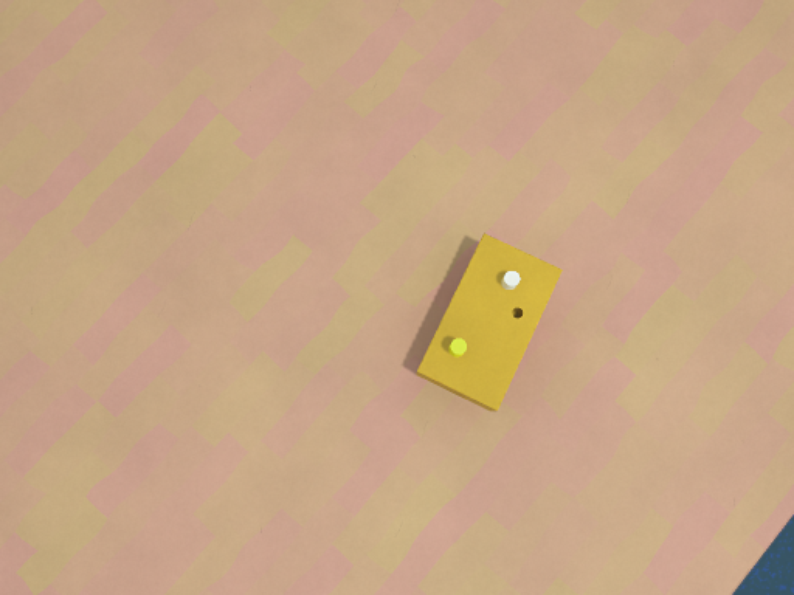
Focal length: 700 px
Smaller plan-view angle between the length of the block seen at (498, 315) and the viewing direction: 30°
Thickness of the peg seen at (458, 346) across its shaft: 0.3 inches
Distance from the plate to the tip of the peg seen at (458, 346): 0.5 inches
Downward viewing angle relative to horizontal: 80°
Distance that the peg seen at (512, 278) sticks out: 0.4 inches
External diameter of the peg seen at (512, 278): 0.3 inches
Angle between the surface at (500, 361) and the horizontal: 0°
